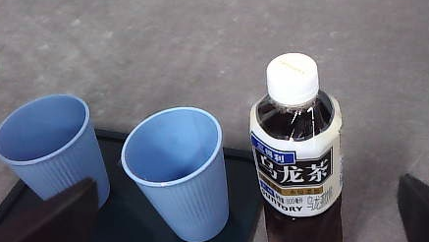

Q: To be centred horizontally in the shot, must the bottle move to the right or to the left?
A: left
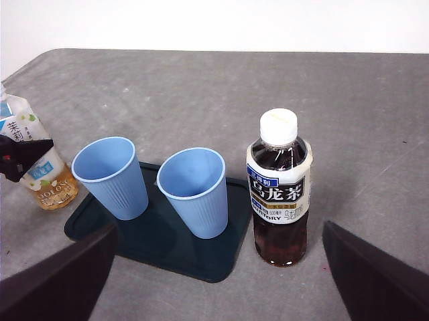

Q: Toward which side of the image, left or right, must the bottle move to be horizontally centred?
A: left
